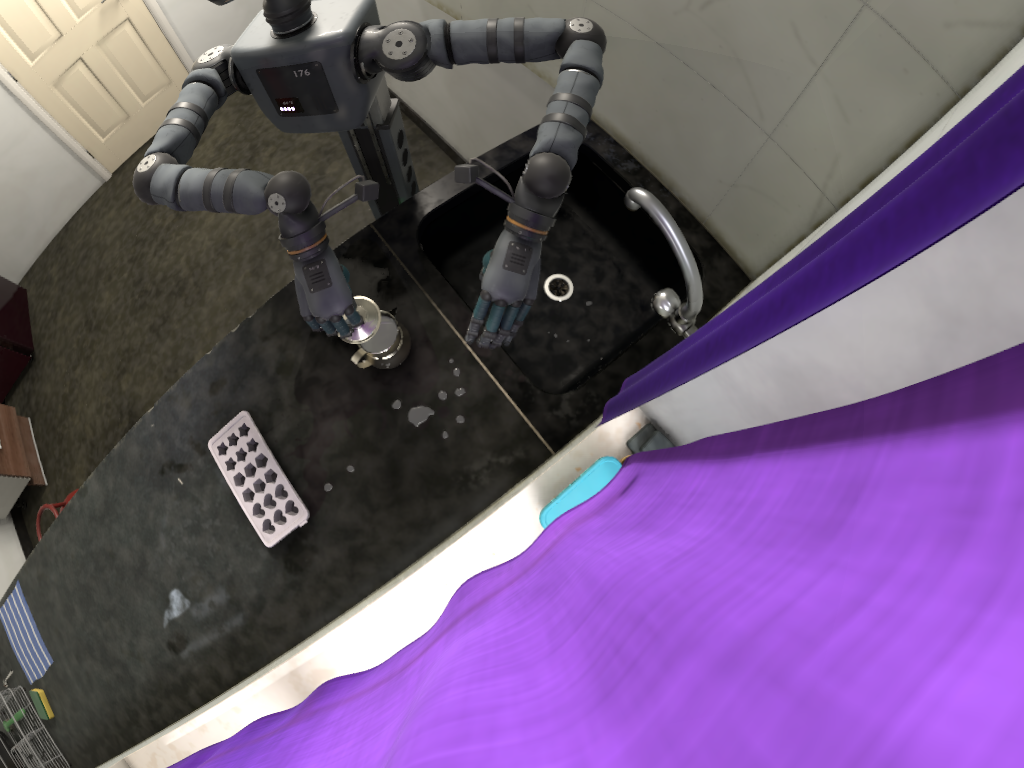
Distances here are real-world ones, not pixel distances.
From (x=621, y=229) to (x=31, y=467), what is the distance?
2.977 m

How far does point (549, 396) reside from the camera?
80.5cm

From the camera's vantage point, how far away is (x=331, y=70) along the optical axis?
54.3 cm

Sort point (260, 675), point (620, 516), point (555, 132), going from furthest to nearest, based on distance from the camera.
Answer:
point (260, 675) → point (555, 132) → point (620, 516)

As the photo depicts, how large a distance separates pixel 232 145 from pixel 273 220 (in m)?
0.689

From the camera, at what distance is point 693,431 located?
50.7 cm

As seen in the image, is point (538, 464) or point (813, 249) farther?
point (538, 464)

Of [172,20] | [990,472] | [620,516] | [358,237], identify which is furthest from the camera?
[172,20]

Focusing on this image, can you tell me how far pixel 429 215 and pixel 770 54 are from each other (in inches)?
28.12

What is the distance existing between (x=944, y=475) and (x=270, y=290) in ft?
6.622

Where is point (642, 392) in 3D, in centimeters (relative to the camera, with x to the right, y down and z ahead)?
(11.3, 0.7, 37.6)

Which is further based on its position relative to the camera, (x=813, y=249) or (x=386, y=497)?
(x=386, y=497)

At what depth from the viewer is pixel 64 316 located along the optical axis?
1631 millimetres

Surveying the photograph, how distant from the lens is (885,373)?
0.679 feet

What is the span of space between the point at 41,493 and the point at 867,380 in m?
3.109

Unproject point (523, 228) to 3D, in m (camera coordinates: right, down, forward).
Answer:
(0.015, -0.201, 0.556)

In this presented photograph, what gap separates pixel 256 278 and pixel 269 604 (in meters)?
1.479

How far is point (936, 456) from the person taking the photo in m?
0.089

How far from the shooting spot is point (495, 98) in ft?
4.009

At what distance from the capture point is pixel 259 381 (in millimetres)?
790

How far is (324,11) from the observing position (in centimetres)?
49.8

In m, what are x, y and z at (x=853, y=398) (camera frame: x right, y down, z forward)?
(0.233, 0.010, 0.244)
